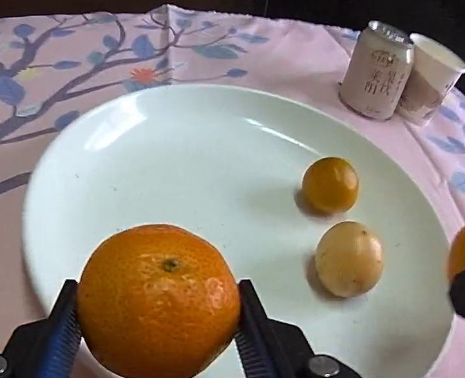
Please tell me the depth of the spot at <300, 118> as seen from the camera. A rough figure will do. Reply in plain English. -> It's 313 millimeters away.
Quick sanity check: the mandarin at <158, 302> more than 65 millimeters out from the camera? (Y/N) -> Y.
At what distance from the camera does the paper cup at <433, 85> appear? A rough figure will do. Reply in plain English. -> Depth: 380 millimeters.
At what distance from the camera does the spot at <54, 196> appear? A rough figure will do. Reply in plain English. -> It's roughly 195 millimeters from the lens.
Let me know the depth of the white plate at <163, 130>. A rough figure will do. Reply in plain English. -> It's 278 millimeters away.
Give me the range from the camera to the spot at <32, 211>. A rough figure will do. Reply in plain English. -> Somewhere near 174 millimeters.
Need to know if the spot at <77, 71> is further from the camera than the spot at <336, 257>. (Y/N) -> Y.
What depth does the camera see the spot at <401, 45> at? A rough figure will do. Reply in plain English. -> Depth: 355 millimeters.
